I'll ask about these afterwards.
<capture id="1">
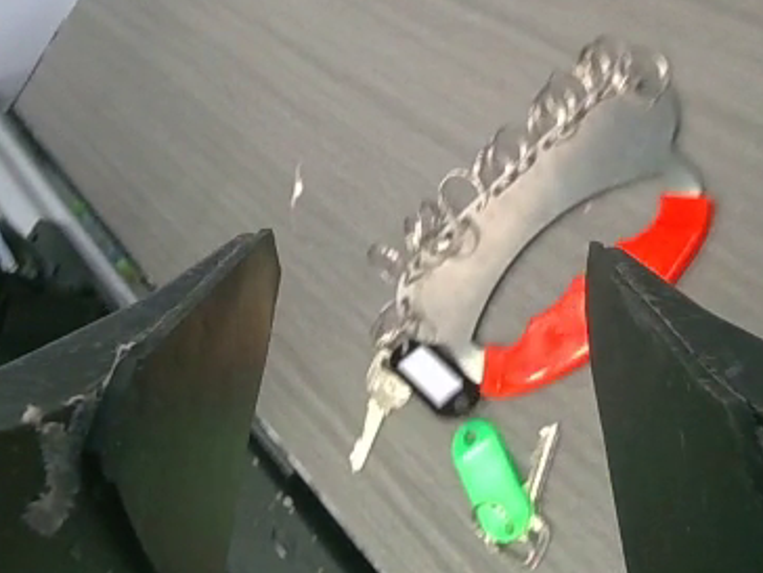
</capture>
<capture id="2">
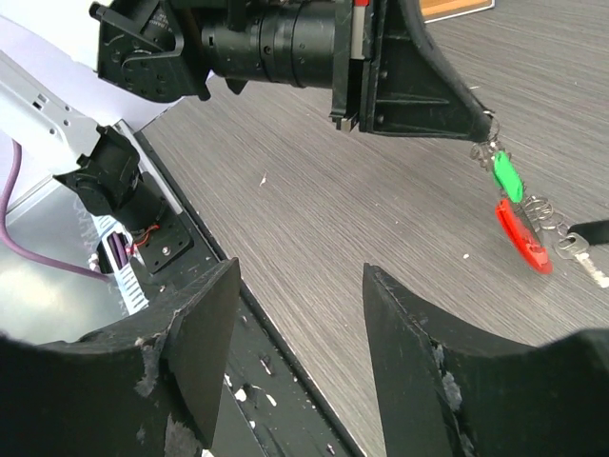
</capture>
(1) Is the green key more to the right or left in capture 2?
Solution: Right
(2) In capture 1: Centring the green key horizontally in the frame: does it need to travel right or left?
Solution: Left
